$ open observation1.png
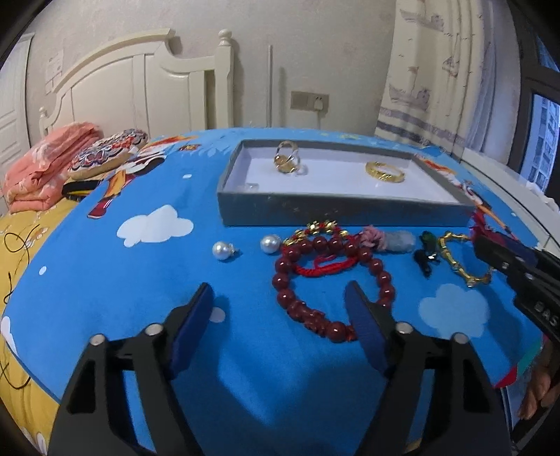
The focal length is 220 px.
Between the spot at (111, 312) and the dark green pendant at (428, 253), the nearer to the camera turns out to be the spot at (111, 312).
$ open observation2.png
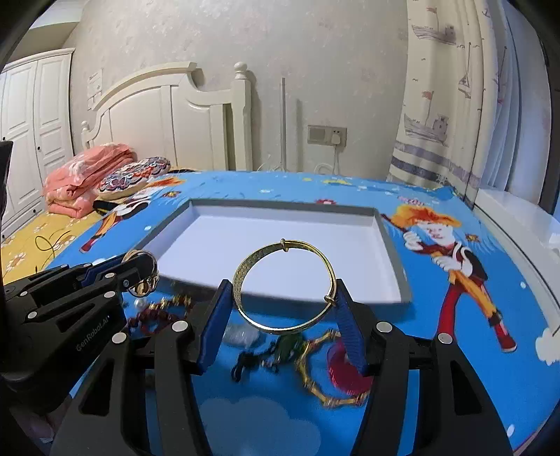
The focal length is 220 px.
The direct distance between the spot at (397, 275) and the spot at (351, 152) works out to 0.84 metres.
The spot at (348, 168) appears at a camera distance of 0.93 metres.
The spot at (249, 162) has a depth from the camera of 0.99 metres.
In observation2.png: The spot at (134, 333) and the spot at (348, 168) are 0.98 metres apart.
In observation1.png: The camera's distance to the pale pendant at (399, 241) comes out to 0.16 metres.
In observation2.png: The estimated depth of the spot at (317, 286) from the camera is 0.21 metres.
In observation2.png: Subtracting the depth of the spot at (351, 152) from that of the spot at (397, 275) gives -0.71 metres.
